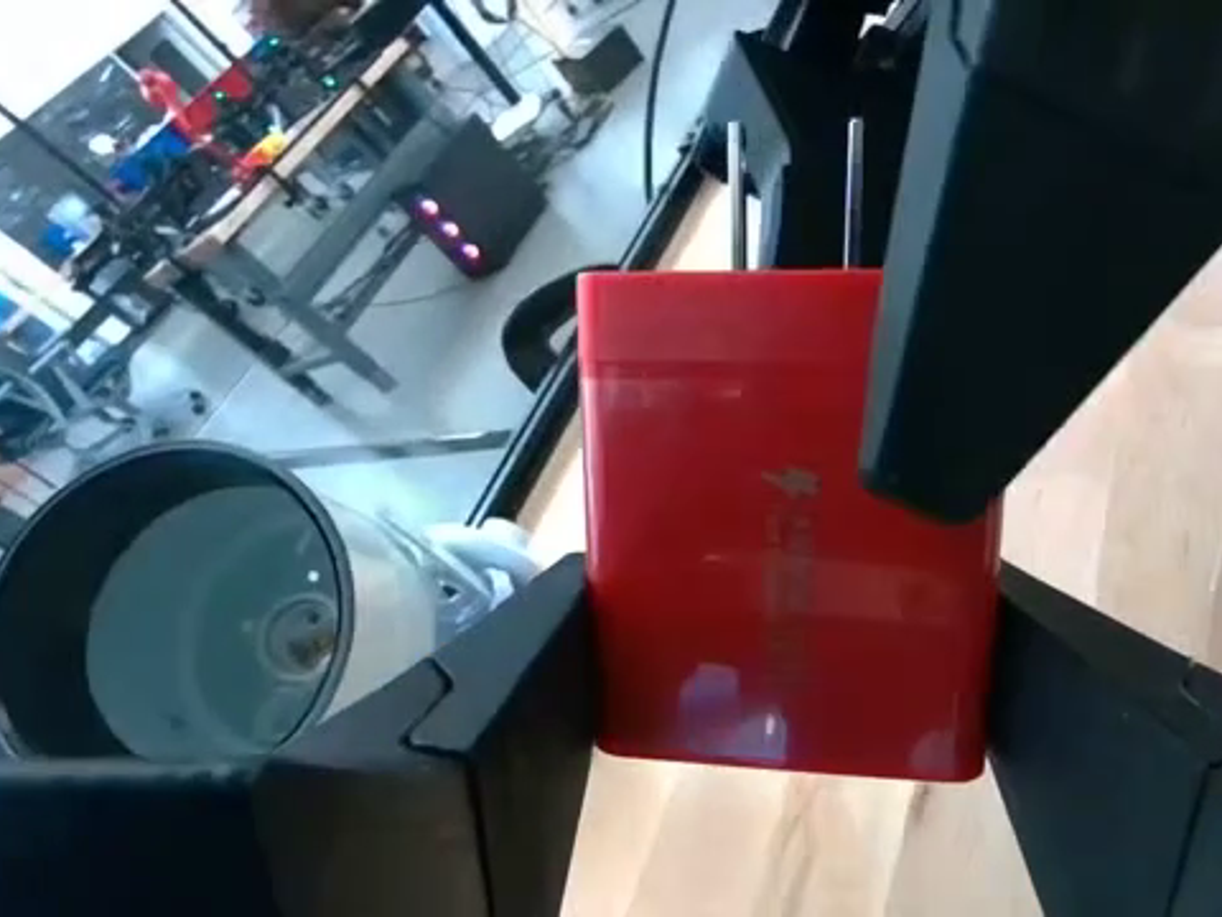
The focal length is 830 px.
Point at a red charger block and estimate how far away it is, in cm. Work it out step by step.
Location: (793, 602)
Endpoints: (786, 274), (792, 768)
Apparent size = √((792 − 786)² + (768 − 274)²) = 494 px
True size ≈ 5.5 cm
Depth = focal length × true size / apparent size = 830 × 5.5 / 494 = 9.2 cm
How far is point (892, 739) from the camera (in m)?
0.092
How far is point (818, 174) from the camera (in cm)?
13.5
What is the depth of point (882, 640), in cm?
9.0
